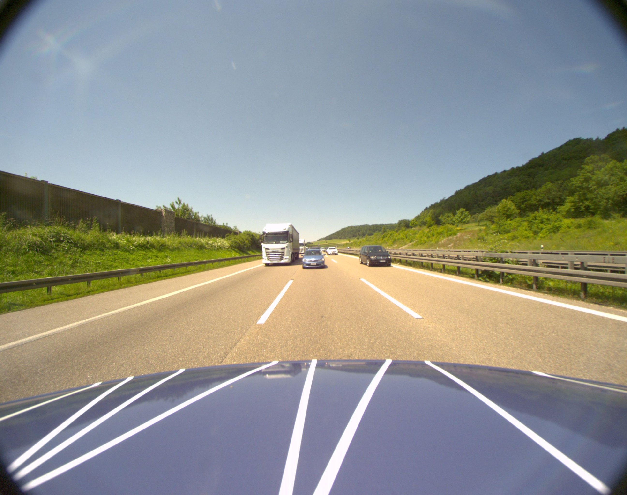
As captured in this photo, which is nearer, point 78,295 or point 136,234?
point 78,295

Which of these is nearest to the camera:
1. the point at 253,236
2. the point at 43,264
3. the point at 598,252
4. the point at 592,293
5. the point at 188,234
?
the point at 592,293

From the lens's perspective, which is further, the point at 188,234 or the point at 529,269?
the point at 188,234

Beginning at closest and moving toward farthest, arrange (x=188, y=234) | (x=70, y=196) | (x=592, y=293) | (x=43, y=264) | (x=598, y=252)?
(x=592, y=293)
(x=43, y=264)
(x=70, y=196)
(x=598, y=252)
(x=188, y=234)

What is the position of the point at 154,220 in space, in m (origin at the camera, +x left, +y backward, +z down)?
(16.01, -21.97, -2.95)

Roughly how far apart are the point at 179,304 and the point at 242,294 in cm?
201

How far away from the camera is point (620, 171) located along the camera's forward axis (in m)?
37.8

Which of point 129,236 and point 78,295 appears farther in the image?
point 129,236

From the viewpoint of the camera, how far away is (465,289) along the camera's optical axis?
7.84 m

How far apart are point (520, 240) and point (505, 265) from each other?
34686 millimetres

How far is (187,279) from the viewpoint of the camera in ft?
41.7

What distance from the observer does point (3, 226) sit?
412 inches

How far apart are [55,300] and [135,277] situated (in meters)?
3.46

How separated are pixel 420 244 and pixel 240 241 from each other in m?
49.7

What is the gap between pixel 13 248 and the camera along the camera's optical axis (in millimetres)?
9817

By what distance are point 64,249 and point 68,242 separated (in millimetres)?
734

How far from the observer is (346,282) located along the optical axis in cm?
1038

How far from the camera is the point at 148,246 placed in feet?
57.5

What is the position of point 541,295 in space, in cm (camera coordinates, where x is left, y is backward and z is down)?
(-736, -716, 148)

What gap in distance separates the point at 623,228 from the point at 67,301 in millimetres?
45110

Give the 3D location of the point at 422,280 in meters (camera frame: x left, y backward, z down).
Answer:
(-4.91, -10.04, 1.41)

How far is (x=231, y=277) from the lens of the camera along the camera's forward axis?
13.1m

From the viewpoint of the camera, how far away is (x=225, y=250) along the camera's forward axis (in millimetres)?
31680
